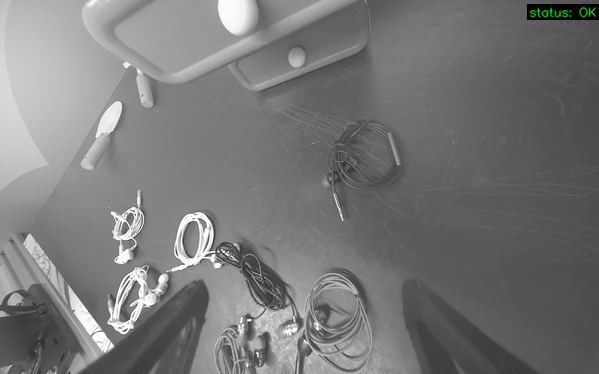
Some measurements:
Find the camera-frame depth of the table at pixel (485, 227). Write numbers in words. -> One hundred ninety-two millimetres
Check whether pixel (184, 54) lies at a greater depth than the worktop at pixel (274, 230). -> No
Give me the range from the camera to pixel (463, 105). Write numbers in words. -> Two hundred thirty-three millimetres
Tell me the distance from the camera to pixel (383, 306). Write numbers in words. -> Two hundred millimetres
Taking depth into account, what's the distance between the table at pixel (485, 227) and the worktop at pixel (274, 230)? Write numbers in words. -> Two hundred sixteen millimetres
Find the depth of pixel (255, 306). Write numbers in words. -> Two hundred forty-four millimetres
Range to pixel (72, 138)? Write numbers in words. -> Five hundred thirty-nine millimetres
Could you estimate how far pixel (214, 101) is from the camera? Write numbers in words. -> Three hundred ninety-seven millimetres
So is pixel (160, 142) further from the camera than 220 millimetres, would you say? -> Yes
